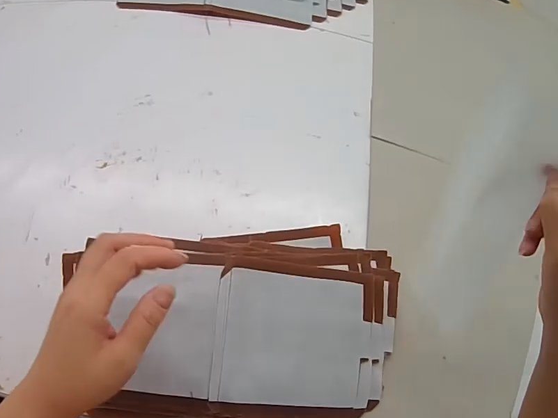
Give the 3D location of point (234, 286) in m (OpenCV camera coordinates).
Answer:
(-0.034, 0.061, 0.329)

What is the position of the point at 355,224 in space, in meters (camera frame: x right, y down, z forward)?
(0.071, 0.013, 0.398)

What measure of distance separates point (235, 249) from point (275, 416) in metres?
0.14

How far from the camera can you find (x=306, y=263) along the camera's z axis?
0.36 meters

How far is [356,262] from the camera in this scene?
0.38 m

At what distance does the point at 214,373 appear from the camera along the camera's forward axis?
0.30 meters

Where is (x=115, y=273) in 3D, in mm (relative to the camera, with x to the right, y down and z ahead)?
(-91, 35, 226)

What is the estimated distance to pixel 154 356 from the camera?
11.95 inches

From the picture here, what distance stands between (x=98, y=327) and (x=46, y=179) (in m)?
0.21

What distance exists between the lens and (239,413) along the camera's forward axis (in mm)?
302

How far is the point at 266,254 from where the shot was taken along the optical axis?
35.2cm

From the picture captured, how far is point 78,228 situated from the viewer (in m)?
0.35

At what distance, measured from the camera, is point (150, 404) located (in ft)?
0.97

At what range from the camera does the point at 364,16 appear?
511mm
